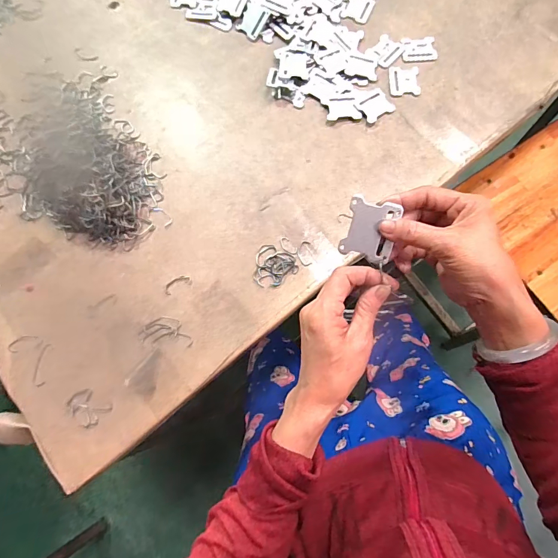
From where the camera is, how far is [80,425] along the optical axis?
459 mm

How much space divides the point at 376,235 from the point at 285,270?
0.194m

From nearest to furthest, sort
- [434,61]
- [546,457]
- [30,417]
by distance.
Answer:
[546,457] < [30,417] < [434,61]

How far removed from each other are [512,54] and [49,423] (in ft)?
2.613

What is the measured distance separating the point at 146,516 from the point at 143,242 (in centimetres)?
100.2

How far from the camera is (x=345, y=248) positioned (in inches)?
11.94

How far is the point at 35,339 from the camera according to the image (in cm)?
49.2

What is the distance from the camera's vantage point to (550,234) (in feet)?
1.960

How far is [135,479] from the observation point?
3.869ft

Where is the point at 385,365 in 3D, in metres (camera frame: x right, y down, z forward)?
(0.215, 0.169, 0.713)

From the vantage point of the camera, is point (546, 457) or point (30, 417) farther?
point (30, 417)

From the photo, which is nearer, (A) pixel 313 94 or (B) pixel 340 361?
(B) pixel 340 361

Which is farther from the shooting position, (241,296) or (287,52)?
(287,52)

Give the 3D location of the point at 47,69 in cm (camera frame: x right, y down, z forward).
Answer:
(-35.7, -33.0, 60.1)

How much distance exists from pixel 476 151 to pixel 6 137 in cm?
67.9

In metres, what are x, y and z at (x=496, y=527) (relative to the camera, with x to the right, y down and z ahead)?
(0.210, 0.237, 0.342)

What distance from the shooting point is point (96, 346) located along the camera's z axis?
48.7cm

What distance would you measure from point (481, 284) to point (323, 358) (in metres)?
0.133

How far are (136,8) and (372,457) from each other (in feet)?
2.495

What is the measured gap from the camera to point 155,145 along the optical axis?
543 millimetres

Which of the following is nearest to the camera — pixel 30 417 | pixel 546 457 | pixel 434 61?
pixel 546 457

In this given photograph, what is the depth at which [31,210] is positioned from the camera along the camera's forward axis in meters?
0.541

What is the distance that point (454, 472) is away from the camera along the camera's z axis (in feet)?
1.301
